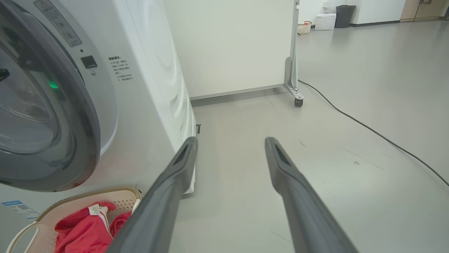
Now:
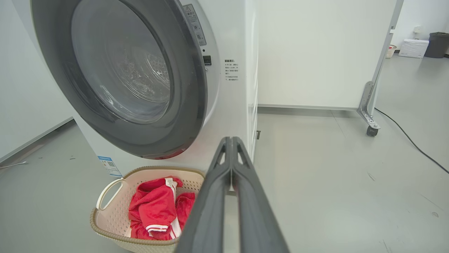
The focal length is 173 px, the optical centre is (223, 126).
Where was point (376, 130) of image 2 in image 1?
[301, 100]
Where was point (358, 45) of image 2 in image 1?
[271, 24]
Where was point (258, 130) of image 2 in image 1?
[198, 124]
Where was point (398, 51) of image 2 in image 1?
[314, 26]
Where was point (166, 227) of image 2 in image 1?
out of view
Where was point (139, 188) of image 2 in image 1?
[59, 227]
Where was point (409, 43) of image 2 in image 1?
[321, 17]
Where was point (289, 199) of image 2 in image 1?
[234, 185]
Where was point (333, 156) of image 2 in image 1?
[269, 133]
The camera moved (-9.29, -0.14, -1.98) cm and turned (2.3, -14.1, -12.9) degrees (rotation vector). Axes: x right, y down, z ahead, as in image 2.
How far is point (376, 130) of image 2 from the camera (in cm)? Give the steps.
In image 1: (301, 100)
Lens distortion: too large to triangulate
Depth by eye ≈ 78.1 cm
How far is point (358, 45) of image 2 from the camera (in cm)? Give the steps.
In image 1: (271, 24)
Lens distortion: too large to triangulate
Depth by eye ≈ 74.3 cm
